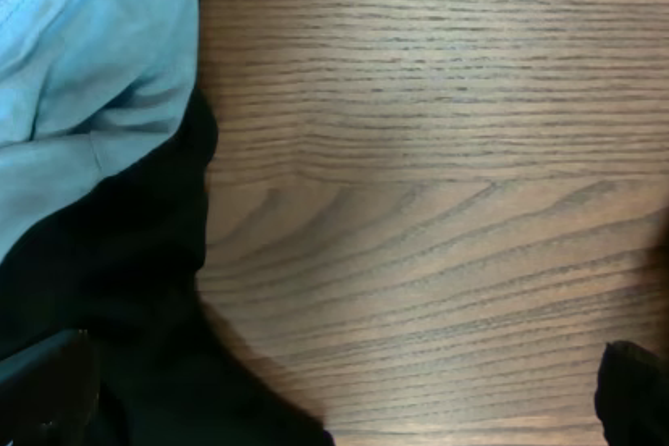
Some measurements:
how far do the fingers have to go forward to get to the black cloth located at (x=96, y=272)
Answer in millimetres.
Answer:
About 91 mm
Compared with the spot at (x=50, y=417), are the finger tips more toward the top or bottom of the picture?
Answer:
Top
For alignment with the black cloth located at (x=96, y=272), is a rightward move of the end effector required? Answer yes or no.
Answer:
No
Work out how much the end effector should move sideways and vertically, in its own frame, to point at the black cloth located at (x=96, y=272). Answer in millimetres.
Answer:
Left by 96 mm / down by 49 mm
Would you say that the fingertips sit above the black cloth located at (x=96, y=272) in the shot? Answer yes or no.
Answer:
No
